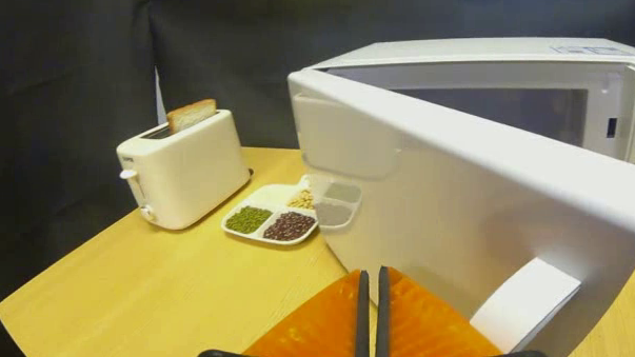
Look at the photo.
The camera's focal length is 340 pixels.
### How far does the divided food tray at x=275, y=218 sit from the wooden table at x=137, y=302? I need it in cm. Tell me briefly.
Straight line: 26.4 centimetres.

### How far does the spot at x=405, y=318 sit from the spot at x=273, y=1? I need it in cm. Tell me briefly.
Straight line: 77.8 centimetres.

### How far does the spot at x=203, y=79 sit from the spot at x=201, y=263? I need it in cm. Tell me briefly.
Straight line: 60.4 centimetres.

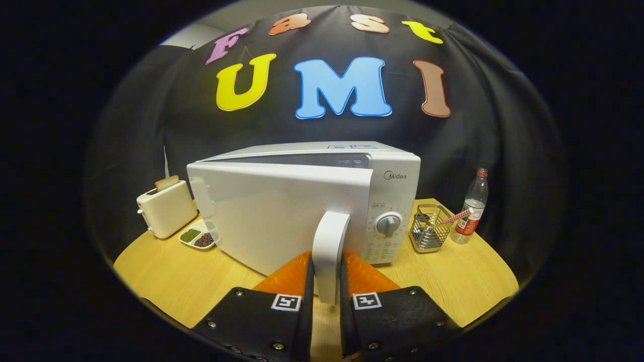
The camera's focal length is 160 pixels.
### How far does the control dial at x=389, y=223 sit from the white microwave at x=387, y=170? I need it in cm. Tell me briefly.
Straight line: 8.9 centimetres.

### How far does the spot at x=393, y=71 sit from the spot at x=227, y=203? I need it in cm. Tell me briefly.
Straight line: 69.5 centimetres.

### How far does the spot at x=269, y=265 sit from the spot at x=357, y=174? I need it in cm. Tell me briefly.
Straight line: 20.6 centimetres.

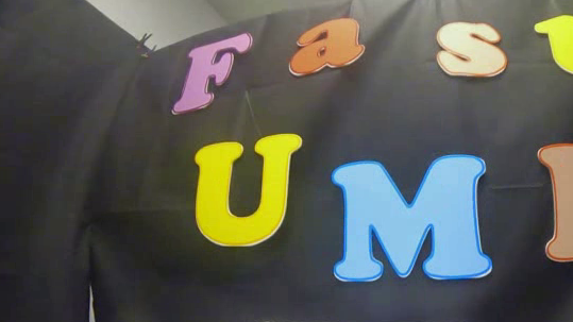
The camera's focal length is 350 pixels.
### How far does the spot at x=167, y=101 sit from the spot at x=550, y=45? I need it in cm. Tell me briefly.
Straight line: 117.8 centimetres.

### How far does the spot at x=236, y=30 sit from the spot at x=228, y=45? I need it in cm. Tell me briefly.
Straight line: 8.0 centimetres.

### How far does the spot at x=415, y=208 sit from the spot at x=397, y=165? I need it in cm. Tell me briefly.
Straight line: 12.4 centimetres.

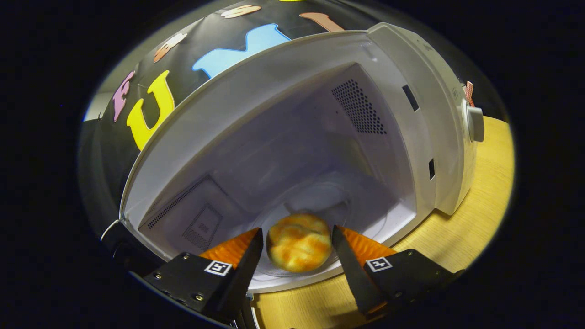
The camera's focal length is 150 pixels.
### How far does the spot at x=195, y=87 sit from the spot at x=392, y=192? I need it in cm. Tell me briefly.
Straight line: 58.8 centimetres.

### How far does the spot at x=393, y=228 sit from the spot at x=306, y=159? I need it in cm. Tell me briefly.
Straight line: 20.6 centimetres.

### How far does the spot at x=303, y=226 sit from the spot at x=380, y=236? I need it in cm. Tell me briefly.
Straight line: 8.0 centimetres.

